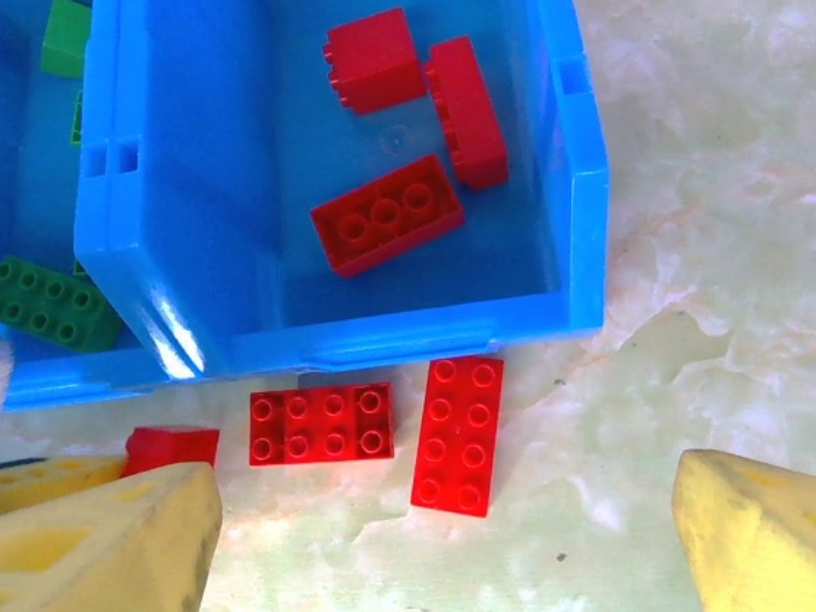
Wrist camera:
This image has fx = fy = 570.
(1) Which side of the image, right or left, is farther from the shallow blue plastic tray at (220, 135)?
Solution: Right.
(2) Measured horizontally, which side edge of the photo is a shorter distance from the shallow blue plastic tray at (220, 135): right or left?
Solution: Left.
